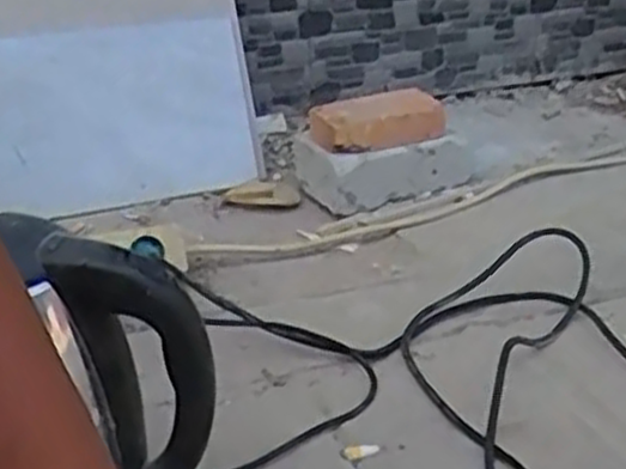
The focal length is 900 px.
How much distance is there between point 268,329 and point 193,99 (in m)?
0.478

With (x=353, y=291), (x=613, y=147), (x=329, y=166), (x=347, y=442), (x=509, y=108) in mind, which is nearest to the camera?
(x=347, y=442)

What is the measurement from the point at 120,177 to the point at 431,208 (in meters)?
0.413

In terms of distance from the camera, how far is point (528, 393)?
809 millimetres

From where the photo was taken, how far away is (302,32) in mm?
1425

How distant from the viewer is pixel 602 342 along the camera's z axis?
2.875 feet

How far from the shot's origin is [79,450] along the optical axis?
0.933 ft

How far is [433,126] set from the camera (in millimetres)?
1166

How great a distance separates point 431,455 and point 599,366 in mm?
220

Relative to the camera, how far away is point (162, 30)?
1255 mm

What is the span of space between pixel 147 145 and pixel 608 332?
2.136 feet

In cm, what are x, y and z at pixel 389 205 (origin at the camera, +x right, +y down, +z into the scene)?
(9.8, -3.8, 115.6)

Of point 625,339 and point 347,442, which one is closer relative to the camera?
point 347,442

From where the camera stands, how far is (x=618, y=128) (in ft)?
4.858

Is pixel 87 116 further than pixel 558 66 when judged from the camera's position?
No

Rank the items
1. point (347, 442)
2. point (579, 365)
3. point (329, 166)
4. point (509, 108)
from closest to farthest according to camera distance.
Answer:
1. point (347, 442)
2. point (579, 365)
3. point (329, 166)
4. point (509, 108)

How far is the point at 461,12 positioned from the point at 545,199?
0.426m

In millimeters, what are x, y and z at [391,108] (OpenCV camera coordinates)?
(101, -162, 1159)

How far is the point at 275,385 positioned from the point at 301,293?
7.81 inches

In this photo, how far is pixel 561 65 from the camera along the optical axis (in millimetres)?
1688

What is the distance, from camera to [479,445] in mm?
734

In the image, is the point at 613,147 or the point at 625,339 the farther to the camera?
the point at 613,147

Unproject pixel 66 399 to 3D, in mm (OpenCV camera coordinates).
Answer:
(-78, 52, 286)
